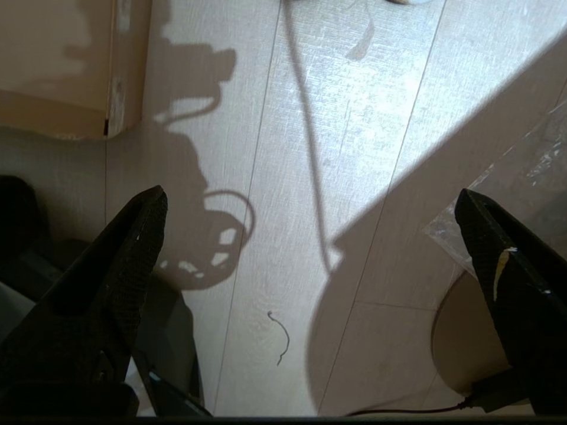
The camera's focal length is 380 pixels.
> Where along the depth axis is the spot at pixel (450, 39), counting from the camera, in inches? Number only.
18.7
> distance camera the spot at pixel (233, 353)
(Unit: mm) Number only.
657
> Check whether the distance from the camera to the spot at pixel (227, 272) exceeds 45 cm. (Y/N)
Y.
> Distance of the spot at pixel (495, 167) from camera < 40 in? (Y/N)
Y.
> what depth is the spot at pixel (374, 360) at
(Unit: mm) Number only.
675
